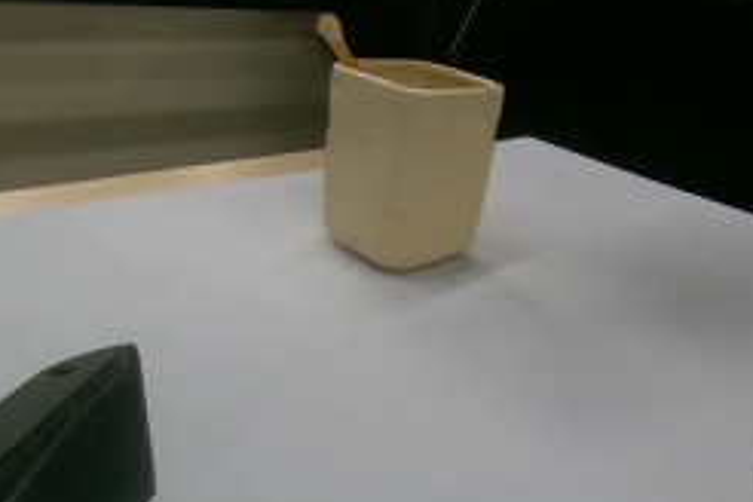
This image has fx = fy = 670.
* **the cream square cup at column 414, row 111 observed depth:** 351 millimetres
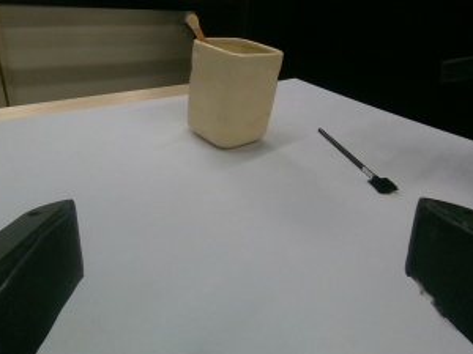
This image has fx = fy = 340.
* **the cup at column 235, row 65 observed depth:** 347 millimetres
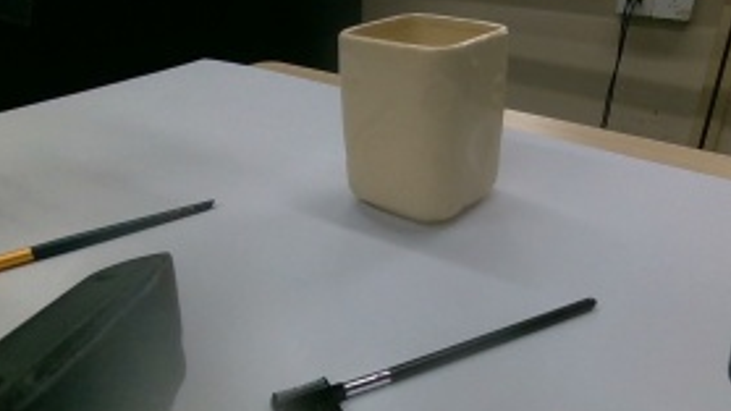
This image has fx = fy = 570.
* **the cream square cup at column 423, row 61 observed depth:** 297 millimetres
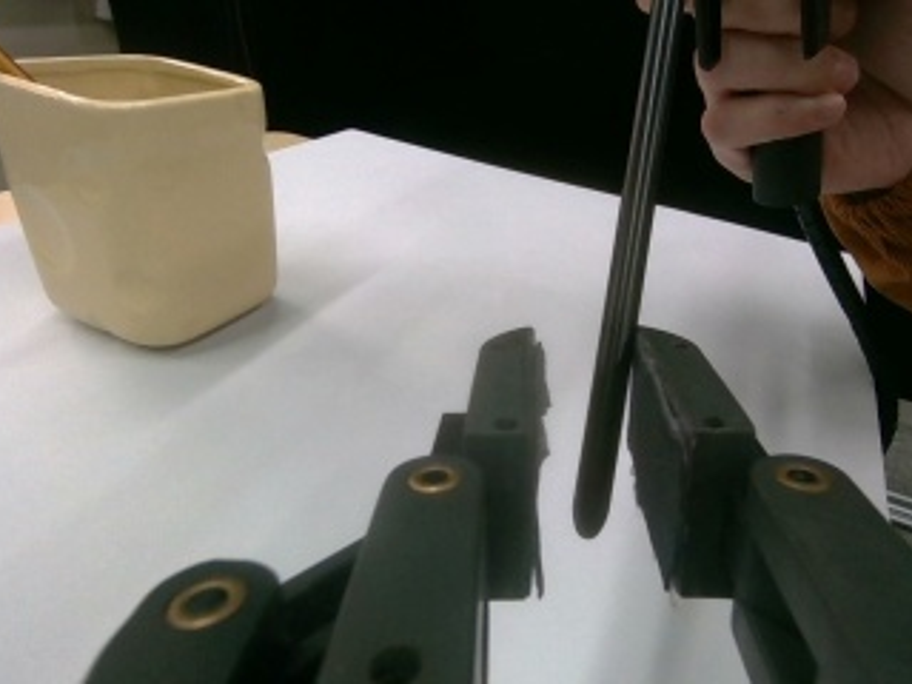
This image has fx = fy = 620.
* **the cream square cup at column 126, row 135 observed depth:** 225 millimetres
